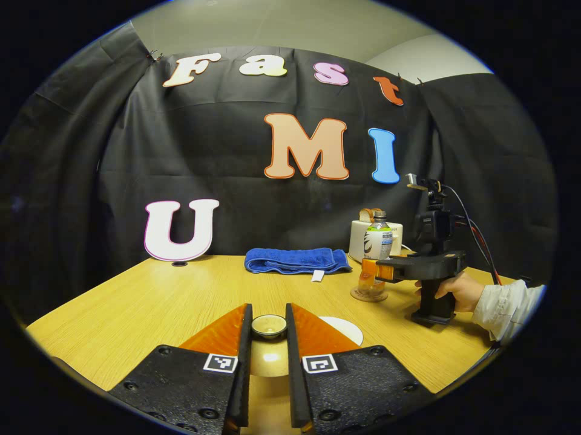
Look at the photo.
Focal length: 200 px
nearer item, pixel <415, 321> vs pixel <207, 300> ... Pixel <415, 321>
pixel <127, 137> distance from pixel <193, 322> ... 90.0 cm
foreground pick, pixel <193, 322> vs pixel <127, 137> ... Pixel <193, 322>
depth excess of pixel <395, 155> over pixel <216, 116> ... 15.8 cm
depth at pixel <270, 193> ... 79.9 cm
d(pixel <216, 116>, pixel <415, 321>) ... 103.5 cm
